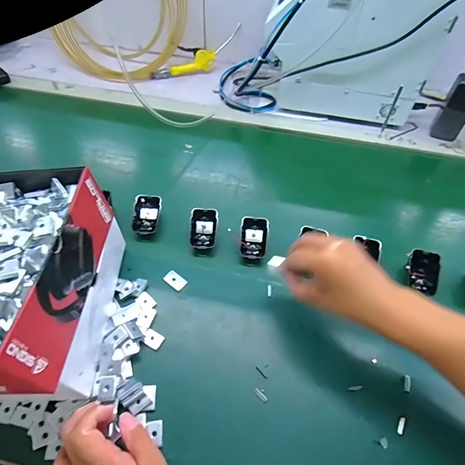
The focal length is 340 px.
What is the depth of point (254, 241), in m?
0.553
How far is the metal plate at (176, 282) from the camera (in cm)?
52.0
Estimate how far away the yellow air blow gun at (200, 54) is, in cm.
90.2
